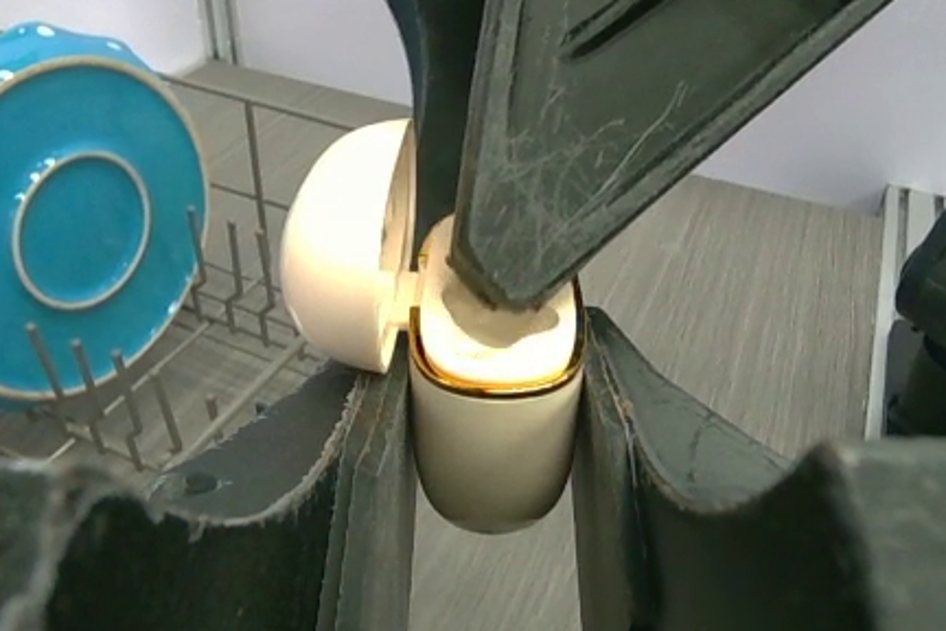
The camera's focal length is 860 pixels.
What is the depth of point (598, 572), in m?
0.089
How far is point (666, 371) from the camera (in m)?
0.560
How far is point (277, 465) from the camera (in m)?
0.079
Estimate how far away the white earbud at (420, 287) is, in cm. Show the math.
True span ≈ 5.2 cm
Endpoints: (322, 158), (566, 479)
Span in pixels = sqrt((566 - 322)^2 + (479 - 158)^2) = 403 px
Distance from the camera = focal length * true span / span in pixels = 860 * 5.2 / 403 = 11.1 cm
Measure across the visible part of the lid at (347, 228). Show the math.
True span ≈ 2.9 cm
Endpoints: (345, 361), (350, 134)
Span in pixels = sqrt((350 - 345)^2 + (361 - 134)^2) = 227 px
